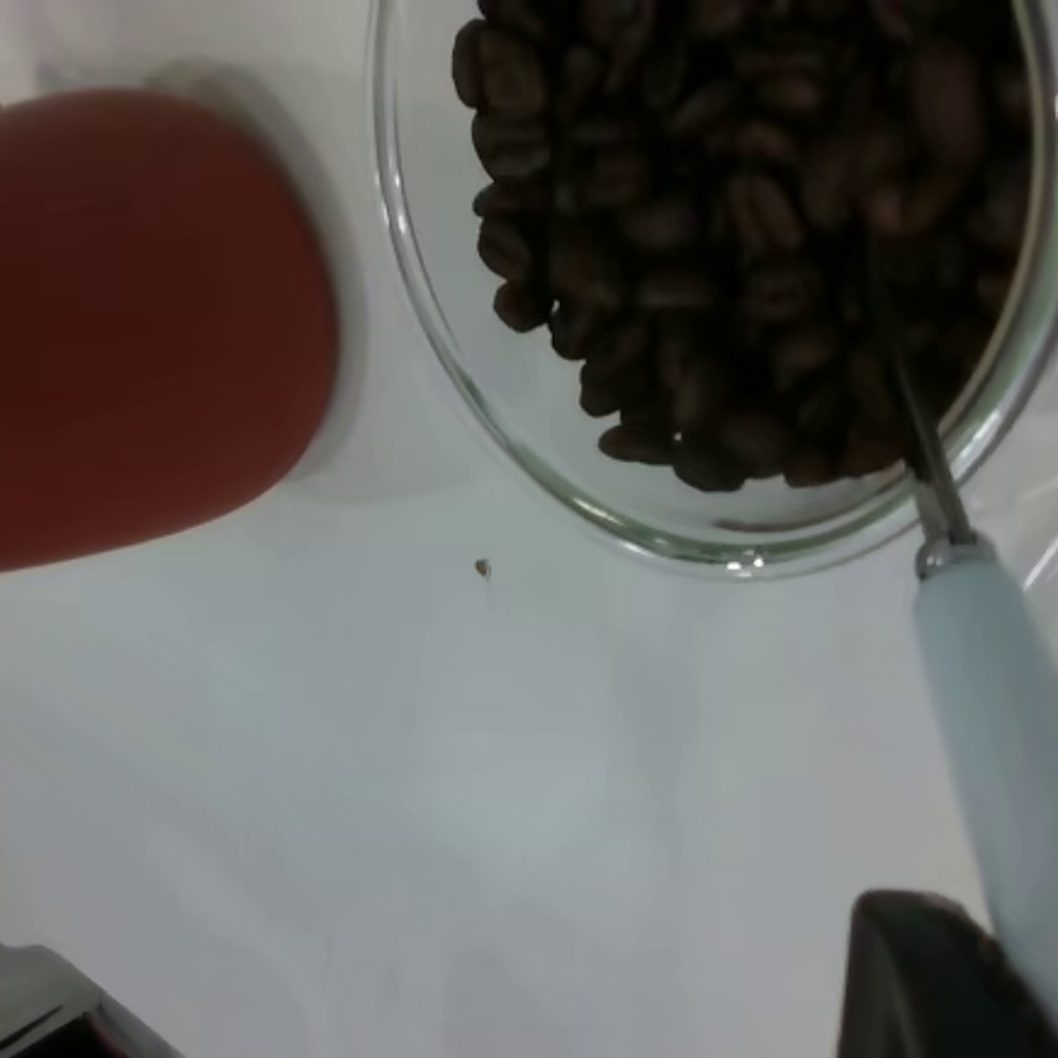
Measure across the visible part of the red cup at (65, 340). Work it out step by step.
Real size ≈ 8.8 cm
Opposite edges: (10, 107), (113, 545)
Size in pixels = √((113 - 10)² + (545 - 107)²) = 450 px
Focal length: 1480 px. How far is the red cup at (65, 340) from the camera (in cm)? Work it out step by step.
Distance from the camera = focal length × real size / size in pixels = 1480 × 8.8 / 450 = 28.9 cm
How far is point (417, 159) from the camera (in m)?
0.283
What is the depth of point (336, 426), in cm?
33.1
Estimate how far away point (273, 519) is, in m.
0.363
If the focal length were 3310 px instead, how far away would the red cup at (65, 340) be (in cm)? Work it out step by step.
Distance from the camera = focal length × real size / size in pixels = 3310 × 8.8 / 450 = 64.7 cm
